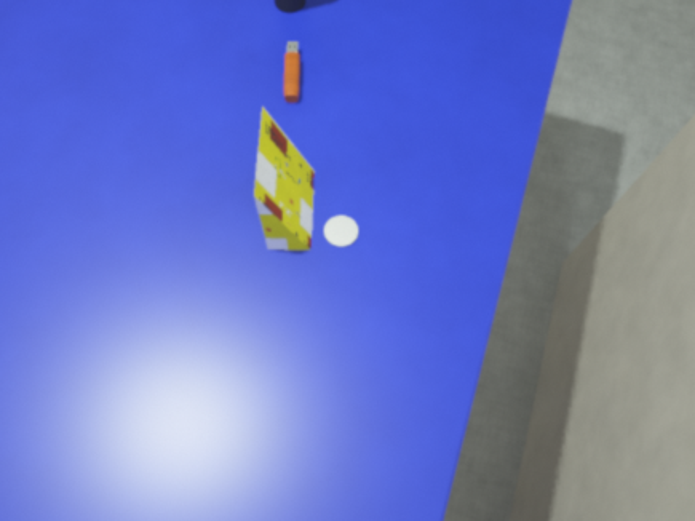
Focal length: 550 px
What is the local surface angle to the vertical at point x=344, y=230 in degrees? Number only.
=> 90
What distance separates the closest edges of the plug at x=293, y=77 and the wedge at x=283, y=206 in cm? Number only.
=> 6
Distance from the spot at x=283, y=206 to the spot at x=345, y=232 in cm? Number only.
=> 5
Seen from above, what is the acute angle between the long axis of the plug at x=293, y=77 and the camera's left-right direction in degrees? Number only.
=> 89
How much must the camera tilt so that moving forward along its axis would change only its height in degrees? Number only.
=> 25
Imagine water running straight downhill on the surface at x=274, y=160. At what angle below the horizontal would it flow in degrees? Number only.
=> 67
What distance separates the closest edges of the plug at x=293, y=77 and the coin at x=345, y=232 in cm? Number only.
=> 10
